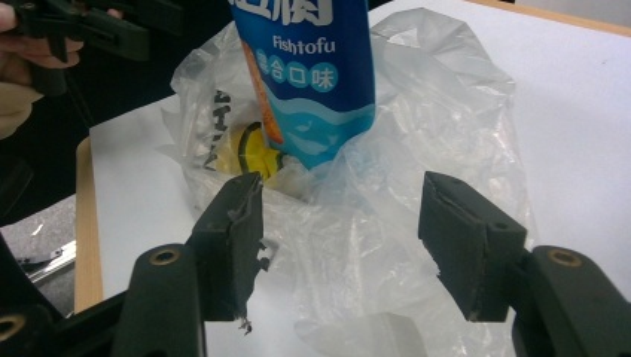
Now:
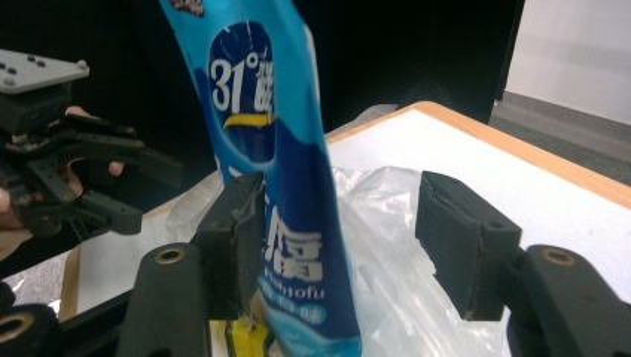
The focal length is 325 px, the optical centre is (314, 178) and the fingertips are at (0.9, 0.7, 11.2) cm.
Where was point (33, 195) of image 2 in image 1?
[38, 4]
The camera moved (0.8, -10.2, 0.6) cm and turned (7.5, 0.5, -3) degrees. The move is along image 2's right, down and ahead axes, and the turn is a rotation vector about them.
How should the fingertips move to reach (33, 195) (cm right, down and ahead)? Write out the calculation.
Same point in image 1: (38, 4)
Lens distortion: small
With the camera's turn undone = (38, 4) rotated by (-7.5, -0.5, 3) degrees = (58, 41)
Parallax in y = 41 - 195 = -154 px
Pixels from centre = 41 - 178 = -137 px
Depth = (focal length * move down - pixels from centre * move ahead) / parallax = (325 * (-10.2) - (-137) * 0.6) / (-154) = (-3315 - (-82.2)) / (-154) = -3232.8 / (-154) = 21.0 cm
Right of the camera ~ -18.4 cm
Down from the camera ~ 1.1 cm
Offset = (right, down, depth) - fingertips = (-18.4, 1.1, 21.0) - (0.9, 0.7, 11.2) = (-19.3, 0.4, 9.8) cm
Between the fingers? no
